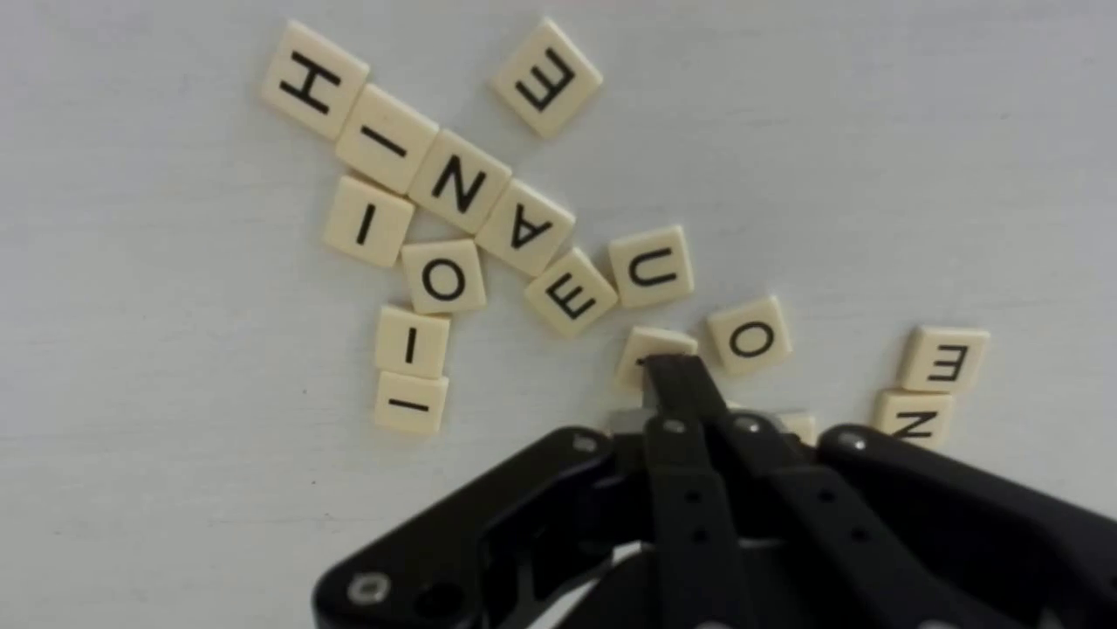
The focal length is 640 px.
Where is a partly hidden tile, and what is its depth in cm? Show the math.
Pixel: (661, 345)
Endpoints: (615, 373), (677, 332)
Apparent size = √((677 - 615)² + (373 - 332)²) = 74 px
Physical size ≈ 2.1 cm
Distance from the camera = focal length × physical size / apparent size = 640 × 2.1 / 74 = 18.2 cm
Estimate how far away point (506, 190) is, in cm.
15.1
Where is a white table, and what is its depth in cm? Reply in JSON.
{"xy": [158, 506], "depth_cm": 20.1}
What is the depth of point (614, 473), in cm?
12.1
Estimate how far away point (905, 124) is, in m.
0.15
